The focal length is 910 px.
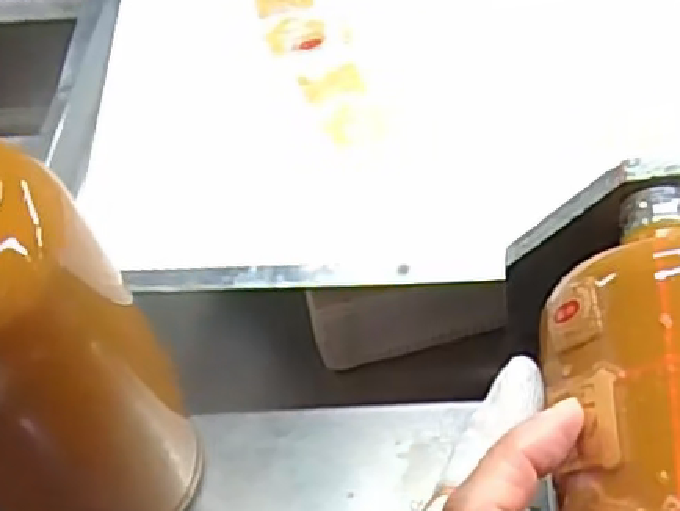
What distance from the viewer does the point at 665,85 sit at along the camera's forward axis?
0.440 metres

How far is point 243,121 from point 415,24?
4.43 inches

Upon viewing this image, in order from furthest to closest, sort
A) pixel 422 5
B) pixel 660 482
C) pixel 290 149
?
1. pixel 422 5
2. pixel 290 149
3. pixel 660 482

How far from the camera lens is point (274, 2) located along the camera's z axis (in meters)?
0.510

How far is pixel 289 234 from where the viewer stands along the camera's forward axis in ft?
1.294

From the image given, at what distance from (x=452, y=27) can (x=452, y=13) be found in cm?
1.3

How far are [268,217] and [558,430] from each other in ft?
0.663

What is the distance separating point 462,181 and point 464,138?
0.030 metres

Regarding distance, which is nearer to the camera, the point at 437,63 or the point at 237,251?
the point at 237,251

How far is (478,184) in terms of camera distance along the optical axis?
40.7cm

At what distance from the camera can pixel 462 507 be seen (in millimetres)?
219

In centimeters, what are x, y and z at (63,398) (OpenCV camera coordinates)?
(-9.2, 4.8, 31.3)

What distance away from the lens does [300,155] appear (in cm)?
43.0

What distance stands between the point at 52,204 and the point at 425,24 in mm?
265

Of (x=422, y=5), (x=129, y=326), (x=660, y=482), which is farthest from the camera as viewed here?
(x=422, y=5)

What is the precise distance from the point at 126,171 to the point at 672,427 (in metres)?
0.284

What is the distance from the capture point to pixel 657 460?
224mm

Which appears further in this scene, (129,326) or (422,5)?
(422,5)

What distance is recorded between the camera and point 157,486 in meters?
0.364

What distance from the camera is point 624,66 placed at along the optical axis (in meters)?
0.455

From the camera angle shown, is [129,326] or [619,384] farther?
[129,326]

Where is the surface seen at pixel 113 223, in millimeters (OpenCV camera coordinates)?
(-95, -13, 400)

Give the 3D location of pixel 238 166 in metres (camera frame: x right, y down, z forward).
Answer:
(-0.045, -0.040, 0.427)
